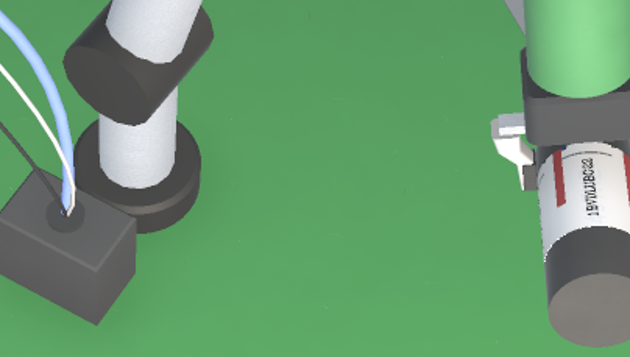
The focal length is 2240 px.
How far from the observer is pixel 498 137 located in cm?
134.6

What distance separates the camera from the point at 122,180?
1.643 metres

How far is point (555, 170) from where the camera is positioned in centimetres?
135.1

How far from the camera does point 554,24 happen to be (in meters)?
1.265

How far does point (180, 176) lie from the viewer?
5.441 feet

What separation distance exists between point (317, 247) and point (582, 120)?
1.329ft

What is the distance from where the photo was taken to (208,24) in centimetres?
155.5

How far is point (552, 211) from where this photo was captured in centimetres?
133.0

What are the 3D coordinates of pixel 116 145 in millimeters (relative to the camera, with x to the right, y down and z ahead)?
(-143, -24, 1612)

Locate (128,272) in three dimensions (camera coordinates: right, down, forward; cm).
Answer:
(-13.6, 6.8, 162.9)

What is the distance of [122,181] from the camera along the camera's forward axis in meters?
1.645

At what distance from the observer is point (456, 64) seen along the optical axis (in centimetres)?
178.1

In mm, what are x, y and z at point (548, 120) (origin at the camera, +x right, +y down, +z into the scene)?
(136, -34, 1310)
